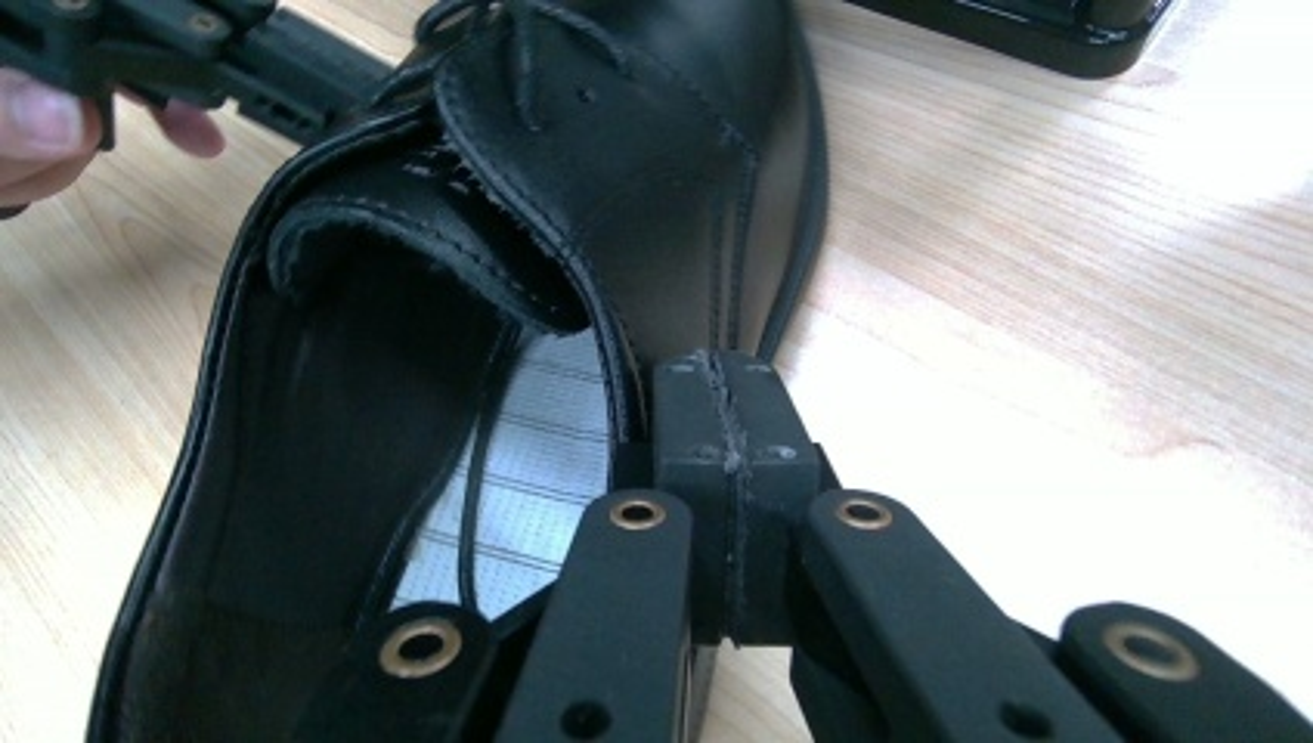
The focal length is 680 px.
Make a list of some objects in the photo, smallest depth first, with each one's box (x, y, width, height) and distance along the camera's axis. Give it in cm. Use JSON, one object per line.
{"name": "black plastic object", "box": [653, 353, 171, 291], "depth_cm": 10.5}
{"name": "black plastic object", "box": [0, 0, 390, 149], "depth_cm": 15.5}

